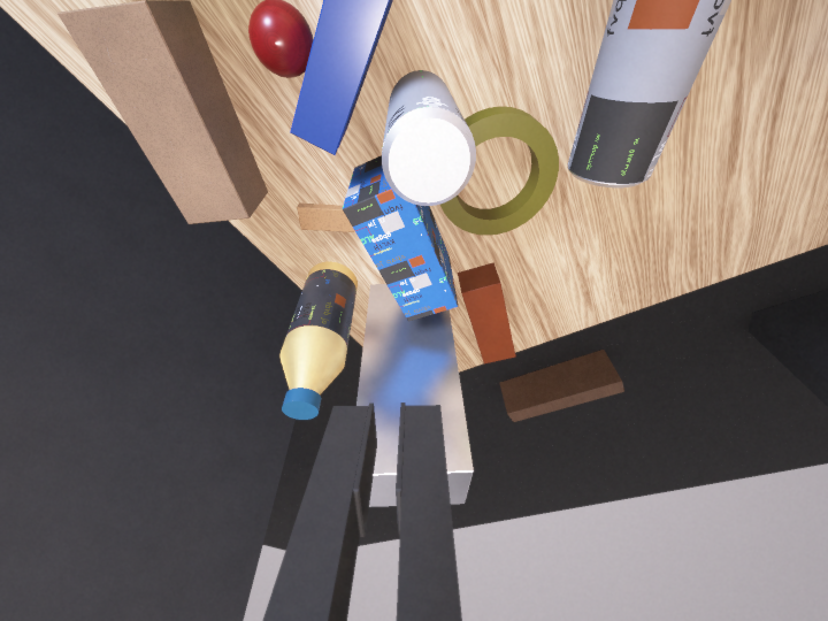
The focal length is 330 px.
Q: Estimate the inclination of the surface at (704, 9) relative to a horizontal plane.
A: 6 deg
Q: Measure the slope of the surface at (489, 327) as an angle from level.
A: 0 deg
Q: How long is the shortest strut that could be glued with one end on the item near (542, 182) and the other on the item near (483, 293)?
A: 0.052m
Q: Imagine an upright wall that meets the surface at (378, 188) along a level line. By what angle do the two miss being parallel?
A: 1 deg
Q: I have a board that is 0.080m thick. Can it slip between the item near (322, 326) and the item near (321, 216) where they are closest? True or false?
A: false
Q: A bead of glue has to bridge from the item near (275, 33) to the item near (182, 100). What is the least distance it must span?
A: 0.041m
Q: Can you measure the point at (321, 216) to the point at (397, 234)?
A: 0.113m
